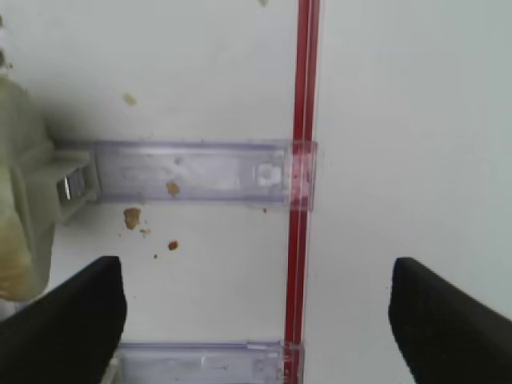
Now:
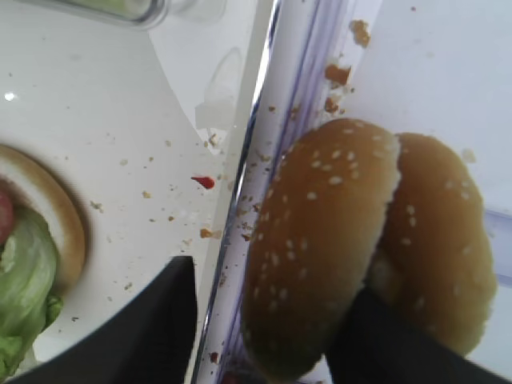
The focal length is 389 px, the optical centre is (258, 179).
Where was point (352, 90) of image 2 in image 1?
[12, 68]
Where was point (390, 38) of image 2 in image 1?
[20, 20]
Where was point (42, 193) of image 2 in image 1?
out of view
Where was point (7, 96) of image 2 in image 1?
out of view
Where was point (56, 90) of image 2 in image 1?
out of view
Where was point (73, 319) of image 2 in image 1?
out of view
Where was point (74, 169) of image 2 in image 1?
out of view
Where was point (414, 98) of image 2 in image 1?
[62, 63]
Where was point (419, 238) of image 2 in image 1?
out of view
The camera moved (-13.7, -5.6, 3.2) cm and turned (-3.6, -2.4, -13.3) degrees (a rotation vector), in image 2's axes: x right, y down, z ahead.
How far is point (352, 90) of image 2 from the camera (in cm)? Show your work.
In image 1: (12, 68)
Lens distortion: small
Without the rotation = (12, 68) rotated by (3.6, 2.4, 13.3) degrees = (63, -8)
Parallax in x = 63 − 352 = -289 px
Pixels from centre = 63 − 258 = -195 px
Depth = (focal length × move right − pixels from centre × move ahead) ÷ parallax = (389 × (-13.7) − (-195) × 3.2) ÷ (-289) = (-5329.3 − (-624)) ÷ (-289) = -4705.3 ÷ (-289) = 16.3 cm
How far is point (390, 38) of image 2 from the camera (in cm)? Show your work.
In image 1: (20, 20)
Lens distortion: small
Without the rotation = (20, 20) rotated by (3.6, 2.4, 13.3) degrees = (80, -55)
Parallax in x = 80 − 390 = -310 px
Pixels from centre = 80 − 258 = -178 px
Depth = (focal length × move right − pixels from centre × move ahead) ÷ parallax = (389 × (-13.7) − (-178) × 3.2) ÷ (-310) = (-5329.3 − (-569.6)) ÷ (-310) = -4759.7 ÷ (-310) = 15.4 cm
